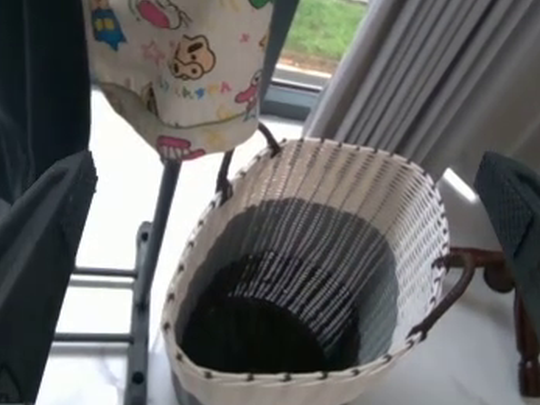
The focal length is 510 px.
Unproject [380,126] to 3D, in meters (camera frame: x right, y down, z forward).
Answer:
(0.281, -0.196, 1.300)

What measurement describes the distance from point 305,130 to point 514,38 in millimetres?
545

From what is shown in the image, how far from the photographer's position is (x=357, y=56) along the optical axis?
117.1 centimetres

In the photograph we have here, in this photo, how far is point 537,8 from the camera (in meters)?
1.109

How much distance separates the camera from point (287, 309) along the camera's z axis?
105.9cm

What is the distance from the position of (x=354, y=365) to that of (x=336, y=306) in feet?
0.398

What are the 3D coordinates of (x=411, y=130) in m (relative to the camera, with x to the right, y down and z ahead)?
(0.369, -0.192, 1.331)

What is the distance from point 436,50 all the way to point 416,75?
0.072 m

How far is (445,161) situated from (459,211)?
18.8cm

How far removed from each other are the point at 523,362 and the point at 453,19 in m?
0.786

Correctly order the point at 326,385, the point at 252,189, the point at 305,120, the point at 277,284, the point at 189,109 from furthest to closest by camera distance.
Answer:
the point at 305,120, the point at 277,284, the point at 252,189, the point at 326,385, the point at 189,109

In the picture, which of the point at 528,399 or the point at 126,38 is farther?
the point at 528,399

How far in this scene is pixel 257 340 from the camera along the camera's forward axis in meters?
1.027

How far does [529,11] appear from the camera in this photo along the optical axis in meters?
1.117

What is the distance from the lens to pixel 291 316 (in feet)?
3.481

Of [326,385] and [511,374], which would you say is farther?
[511,374]

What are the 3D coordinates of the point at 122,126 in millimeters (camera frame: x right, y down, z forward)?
(-364, -186, 1211)

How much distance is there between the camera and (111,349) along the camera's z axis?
0.924 meters

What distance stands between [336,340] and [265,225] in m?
0.301

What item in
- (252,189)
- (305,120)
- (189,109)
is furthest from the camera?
(305,120)

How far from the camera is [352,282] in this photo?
3.282 ft

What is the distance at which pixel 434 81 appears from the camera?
4.005 ft
